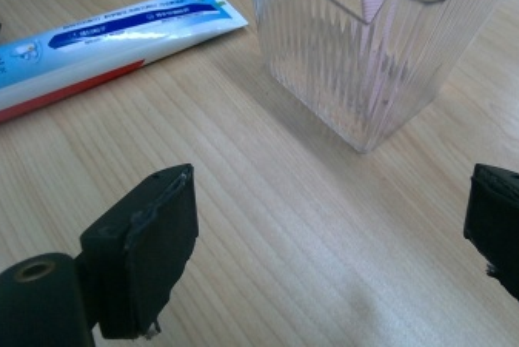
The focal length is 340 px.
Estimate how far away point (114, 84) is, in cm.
22.3
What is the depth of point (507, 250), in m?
0.074
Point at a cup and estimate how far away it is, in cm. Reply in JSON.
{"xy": [368, 53], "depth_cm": 14.0}
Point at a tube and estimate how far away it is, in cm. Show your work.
Pixel: (91, 47)
Endpoints: (89, 19), (111, 77)
Apparent size = sqrt((111 - 89)^2 + (77 - 19)^2) = 62 px
Physical size: about 3.7 cm
Distance = focal length * physical size / apparent size = 340 * 3.7 / 62 = 20.3 cm
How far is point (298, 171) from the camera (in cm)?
19.5
